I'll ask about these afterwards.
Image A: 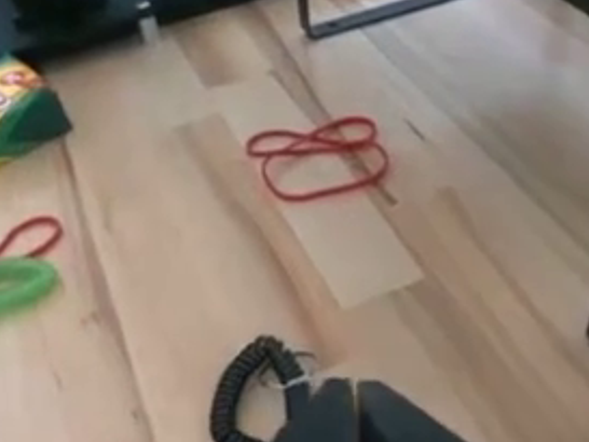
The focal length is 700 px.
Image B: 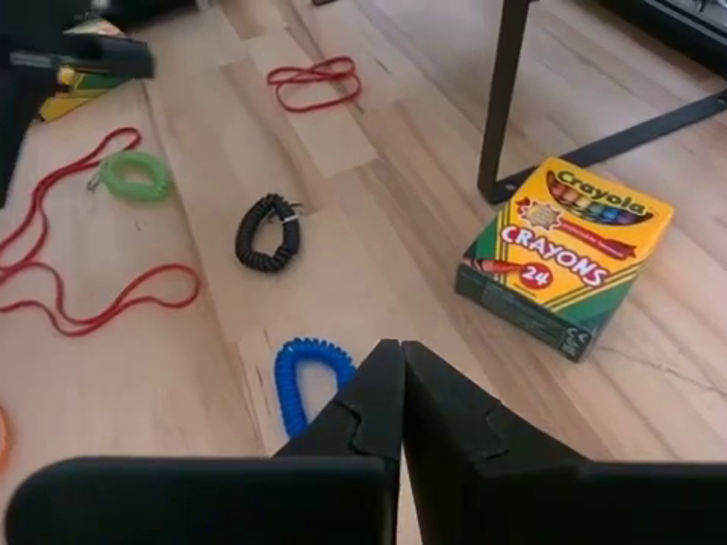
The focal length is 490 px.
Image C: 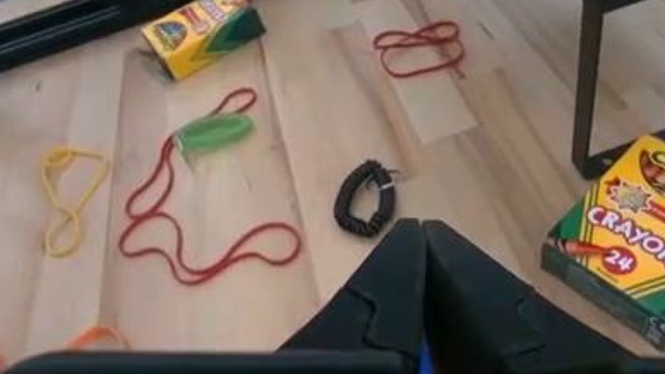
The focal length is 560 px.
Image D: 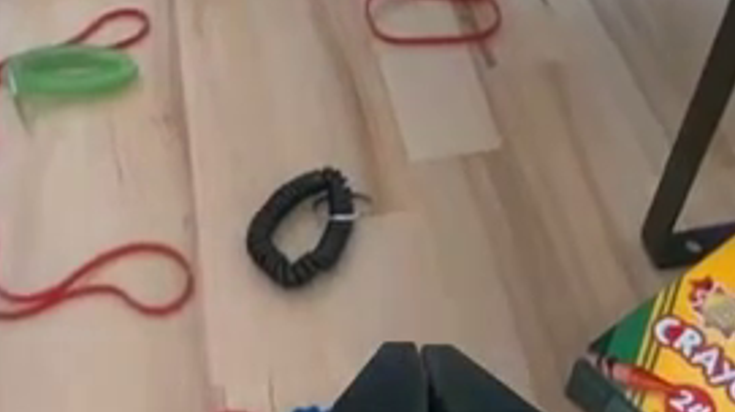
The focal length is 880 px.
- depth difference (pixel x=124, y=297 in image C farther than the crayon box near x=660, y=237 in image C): 103 millimetres
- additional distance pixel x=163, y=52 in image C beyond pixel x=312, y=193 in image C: 121 millimetres
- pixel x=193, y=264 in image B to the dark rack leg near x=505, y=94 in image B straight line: 198 millimetres
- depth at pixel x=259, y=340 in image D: 324 millimetres
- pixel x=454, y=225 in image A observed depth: 336 millimetres
